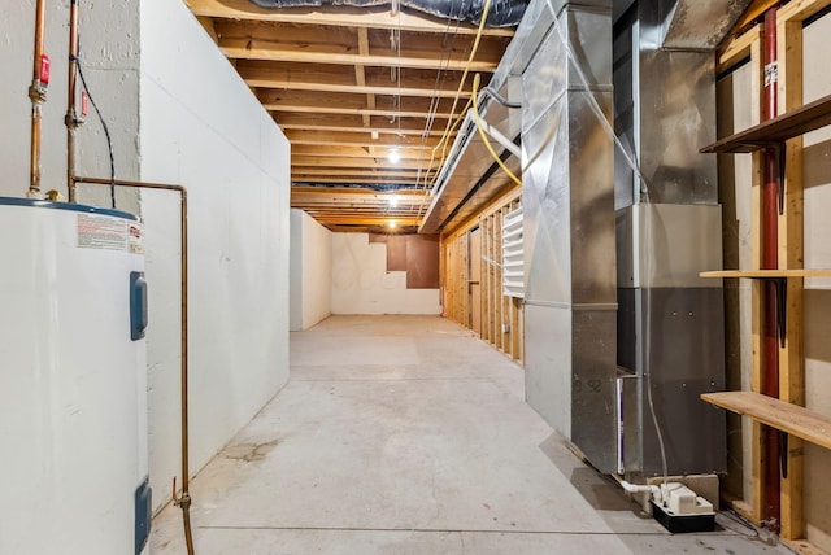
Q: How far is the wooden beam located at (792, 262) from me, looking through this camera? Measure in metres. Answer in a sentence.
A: I'd say 1.79 metres.
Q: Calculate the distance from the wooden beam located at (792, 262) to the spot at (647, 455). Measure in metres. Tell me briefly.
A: ~1.06 metres
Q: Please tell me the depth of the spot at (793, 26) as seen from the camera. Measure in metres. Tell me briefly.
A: Looks like 1.77 metres.
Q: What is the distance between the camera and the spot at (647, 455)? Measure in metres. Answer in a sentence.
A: The spot at (647, 455) sits about 2.01 metres away.
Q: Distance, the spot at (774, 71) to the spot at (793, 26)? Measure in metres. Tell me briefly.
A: Somewhere around 0.17 metres.
